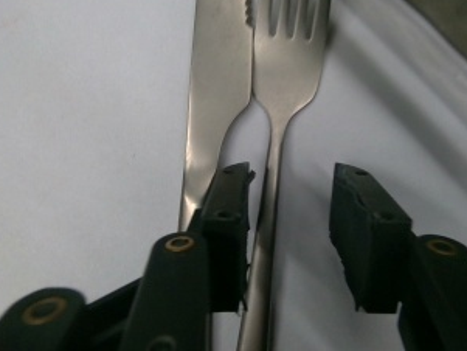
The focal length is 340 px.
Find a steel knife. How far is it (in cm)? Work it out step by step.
Position in the image: (216, 72)
Opposite edges: (188, 102), (245, 106)
Size in the image = sqrt((245 - 188)**2 + (106 - 102)**2) = 57 px
True size ~ 2.0 cm
Distance from the camera = focal length * true size / size in the image = 340 * 2.0 / 57 = 11.9 cm
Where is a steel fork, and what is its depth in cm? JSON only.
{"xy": [294, 48], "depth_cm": 11.0}
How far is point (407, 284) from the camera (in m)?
0.068
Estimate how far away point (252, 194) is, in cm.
11.5
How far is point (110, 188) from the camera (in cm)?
11.8
